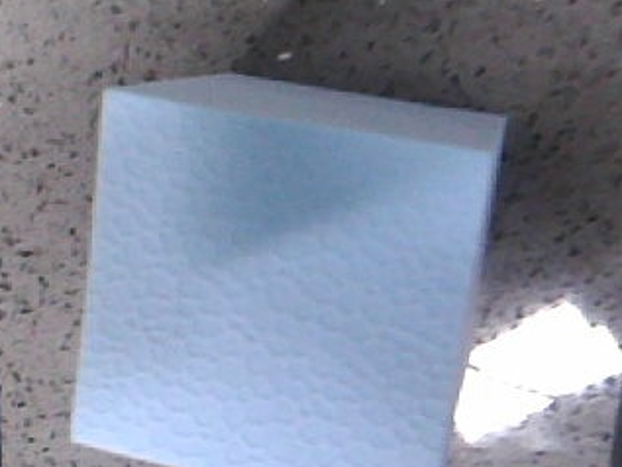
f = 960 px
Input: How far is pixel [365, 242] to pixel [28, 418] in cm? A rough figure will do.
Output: 13 centimeters
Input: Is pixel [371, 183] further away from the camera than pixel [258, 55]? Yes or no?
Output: no
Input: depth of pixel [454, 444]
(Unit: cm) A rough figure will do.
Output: 21 centimeters
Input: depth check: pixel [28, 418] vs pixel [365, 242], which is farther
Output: pixel [28, 418]
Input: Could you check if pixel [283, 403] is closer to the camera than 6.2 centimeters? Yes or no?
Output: no
